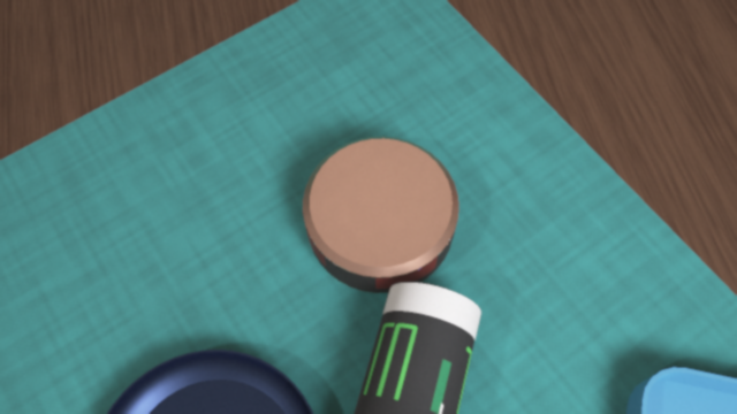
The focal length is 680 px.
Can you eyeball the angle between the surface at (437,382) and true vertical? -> 64°
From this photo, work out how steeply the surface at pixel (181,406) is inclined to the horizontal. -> 0°
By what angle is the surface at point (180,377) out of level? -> 35°
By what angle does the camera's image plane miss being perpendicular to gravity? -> 25°
